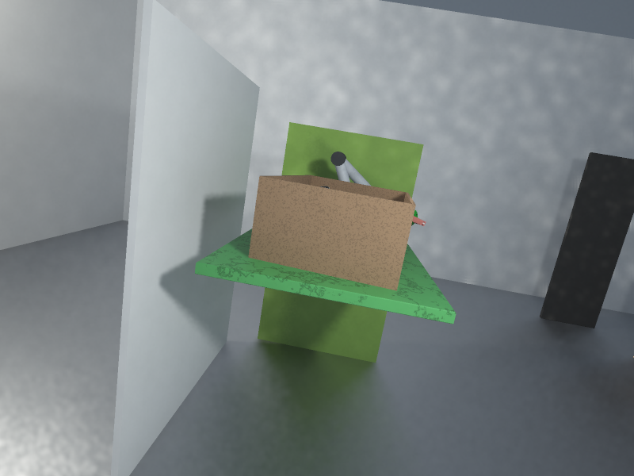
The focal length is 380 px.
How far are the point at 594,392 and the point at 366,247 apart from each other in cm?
198.3

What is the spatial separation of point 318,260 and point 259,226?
181 millimetres

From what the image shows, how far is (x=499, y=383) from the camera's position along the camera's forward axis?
6.569 ft

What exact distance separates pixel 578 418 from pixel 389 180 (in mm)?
1446

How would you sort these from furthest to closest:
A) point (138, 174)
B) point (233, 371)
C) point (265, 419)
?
point (233, 371) → point (265, 419) → point (138, 174)

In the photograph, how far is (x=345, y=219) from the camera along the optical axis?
95.1 centimetres

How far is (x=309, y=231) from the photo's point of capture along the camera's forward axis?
0.975m

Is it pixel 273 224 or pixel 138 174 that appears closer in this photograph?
pixel 138 174

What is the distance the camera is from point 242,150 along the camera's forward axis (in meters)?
1.623

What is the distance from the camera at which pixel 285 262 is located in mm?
1002

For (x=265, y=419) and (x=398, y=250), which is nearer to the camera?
(x=398, y=250)

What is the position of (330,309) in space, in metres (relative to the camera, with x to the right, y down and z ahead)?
(0.068, 0.367, 1.964)

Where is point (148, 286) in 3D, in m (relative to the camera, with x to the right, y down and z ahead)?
(-0.449, 0.130, 1.010)

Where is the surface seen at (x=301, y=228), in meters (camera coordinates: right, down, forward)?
(-0.040, -0.026, 0.978)

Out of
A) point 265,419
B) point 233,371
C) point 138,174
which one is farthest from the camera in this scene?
point 233,371

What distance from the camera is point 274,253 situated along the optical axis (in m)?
1.004

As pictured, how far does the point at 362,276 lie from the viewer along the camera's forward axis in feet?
3.171

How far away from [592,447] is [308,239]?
63.19 inches

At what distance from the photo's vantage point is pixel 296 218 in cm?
97.6

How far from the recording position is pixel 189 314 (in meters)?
1.345

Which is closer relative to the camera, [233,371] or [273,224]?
[273,224]

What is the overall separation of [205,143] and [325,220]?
52.1 cm

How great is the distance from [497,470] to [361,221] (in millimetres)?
1123
